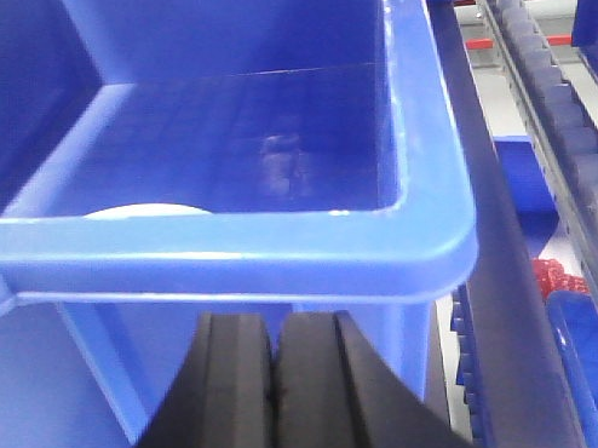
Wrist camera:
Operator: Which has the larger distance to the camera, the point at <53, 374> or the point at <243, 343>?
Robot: point at <53, 374>
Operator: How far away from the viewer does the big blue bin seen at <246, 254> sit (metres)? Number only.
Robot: 0.128
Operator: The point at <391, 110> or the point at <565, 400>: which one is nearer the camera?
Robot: point at <391, 110>
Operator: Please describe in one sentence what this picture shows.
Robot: The picture shows a close view of a large blue plastic bin with a pale, rounded object partly visible inside it, dark gripper fingers at the bottom edge, and other containers and a red item to the right.
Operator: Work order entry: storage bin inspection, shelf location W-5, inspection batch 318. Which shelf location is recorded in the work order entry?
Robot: Shelf location W-5
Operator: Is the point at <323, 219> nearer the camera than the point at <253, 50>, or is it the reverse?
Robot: point at <323, 219>
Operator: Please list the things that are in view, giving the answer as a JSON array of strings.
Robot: ["large blue bin", "pale rounded object inside the bin", "dark gripper fingers", "grey slotted edge", "red object", "smaller blue item at the right"]
